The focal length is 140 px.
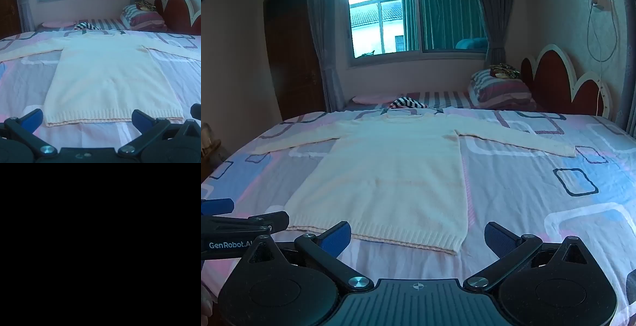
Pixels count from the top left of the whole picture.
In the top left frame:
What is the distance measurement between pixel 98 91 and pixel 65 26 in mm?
1664

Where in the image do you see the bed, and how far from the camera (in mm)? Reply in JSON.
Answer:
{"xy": [0, 85], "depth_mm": 359}

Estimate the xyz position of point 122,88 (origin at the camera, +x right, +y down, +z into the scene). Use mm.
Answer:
(64, 19, 389)

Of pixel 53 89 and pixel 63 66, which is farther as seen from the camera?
pixel 63 66

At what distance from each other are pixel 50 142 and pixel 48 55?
15.10 inches

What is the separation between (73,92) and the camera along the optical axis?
1.190 feet

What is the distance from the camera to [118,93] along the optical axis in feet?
1.218

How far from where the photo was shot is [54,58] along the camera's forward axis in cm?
50.8

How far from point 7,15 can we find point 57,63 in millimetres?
2145

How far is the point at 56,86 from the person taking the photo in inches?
14.89

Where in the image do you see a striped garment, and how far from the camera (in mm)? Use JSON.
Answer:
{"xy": [86, 26], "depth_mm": 1216}

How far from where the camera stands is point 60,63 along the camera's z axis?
1.552ft

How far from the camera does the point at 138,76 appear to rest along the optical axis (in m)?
0.435

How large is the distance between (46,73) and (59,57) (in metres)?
0.111

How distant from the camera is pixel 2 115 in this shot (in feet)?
0.899

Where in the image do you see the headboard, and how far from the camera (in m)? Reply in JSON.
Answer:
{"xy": [181, 12], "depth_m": 1.329}

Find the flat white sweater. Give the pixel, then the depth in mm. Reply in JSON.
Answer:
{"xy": [109, 78], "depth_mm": 421}

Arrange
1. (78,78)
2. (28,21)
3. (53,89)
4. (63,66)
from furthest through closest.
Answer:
(28,21) → (63,66) → (78,78) → (53,89)

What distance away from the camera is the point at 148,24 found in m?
1.524

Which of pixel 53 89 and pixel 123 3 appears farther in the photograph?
pixel 123 3

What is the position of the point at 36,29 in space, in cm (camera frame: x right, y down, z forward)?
(-102.6, -85.8, 194.5)
